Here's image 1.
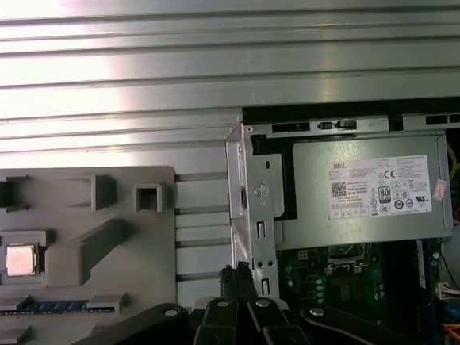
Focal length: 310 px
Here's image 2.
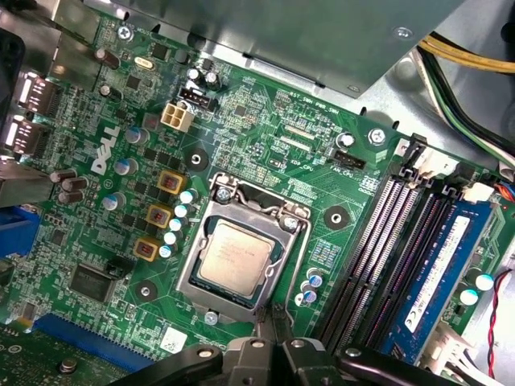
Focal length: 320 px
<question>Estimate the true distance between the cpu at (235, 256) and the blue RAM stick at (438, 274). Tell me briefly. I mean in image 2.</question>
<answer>Roughly 9.1 centimetres.</answer>
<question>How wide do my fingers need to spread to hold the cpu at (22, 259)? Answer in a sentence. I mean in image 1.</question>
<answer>I'd estimate 3.4 centimetres.</answer>
